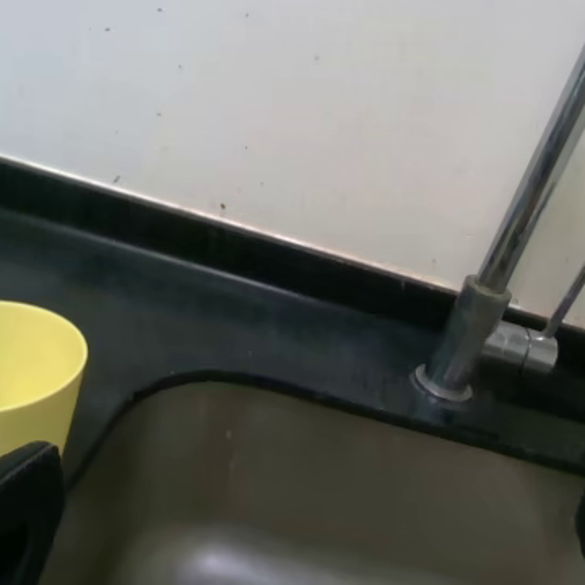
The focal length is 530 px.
**Question:** Which horizontal direction should the faucet be moved so that it is in the centre of the image, not off to one side?
**Answer:** left

**Question:** Is 100 mm forward too short, in the sense that the gripper's fingertips would stop short of the faucet?
**Answer:** yes

